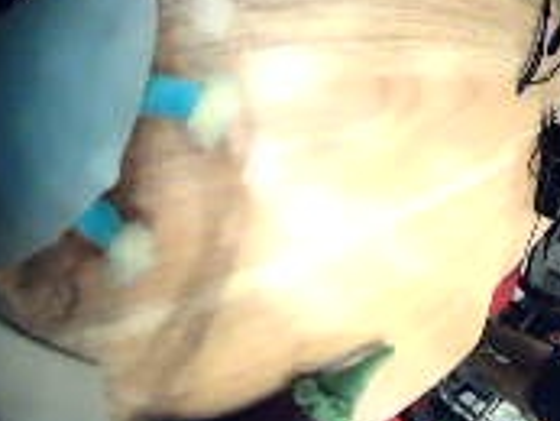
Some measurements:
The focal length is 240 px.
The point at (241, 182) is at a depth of 10.7 cm.
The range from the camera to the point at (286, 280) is 13.0 cm.
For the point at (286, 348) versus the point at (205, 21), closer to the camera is the point at (205, 21).
